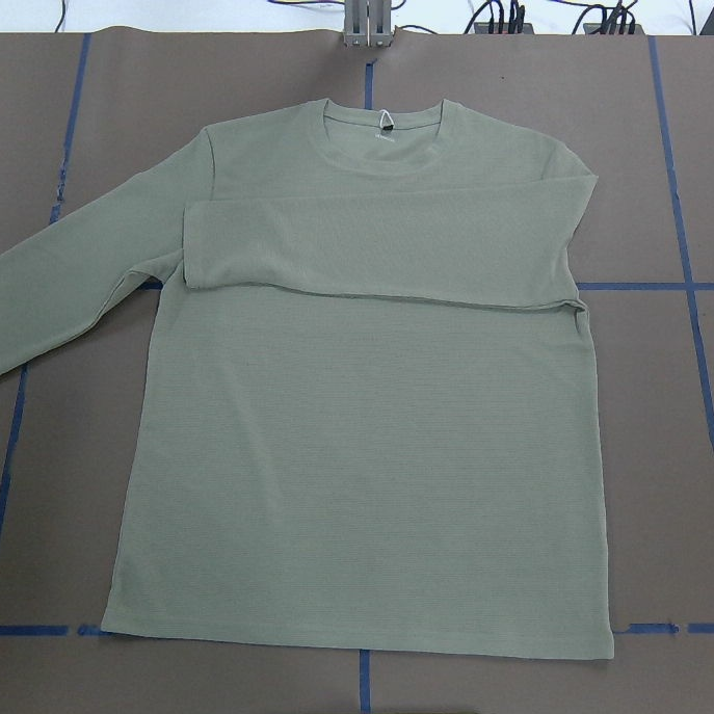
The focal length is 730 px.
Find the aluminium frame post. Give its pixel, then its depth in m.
(367, 24), 0.989 m
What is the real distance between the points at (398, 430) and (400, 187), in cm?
32.7
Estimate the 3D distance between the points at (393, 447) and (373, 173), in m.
0.372
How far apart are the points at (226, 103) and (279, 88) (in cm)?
7.7
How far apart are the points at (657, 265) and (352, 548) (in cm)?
51.5
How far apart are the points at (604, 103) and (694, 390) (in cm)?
42.5
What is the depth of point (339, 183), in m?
0.945
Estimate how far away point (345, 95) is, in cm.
100.5
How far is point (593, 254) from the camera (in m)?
0.924
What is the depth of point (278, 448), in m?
0.825
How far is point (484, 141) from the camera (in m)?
0.975
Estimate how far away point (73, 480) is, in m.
0.811
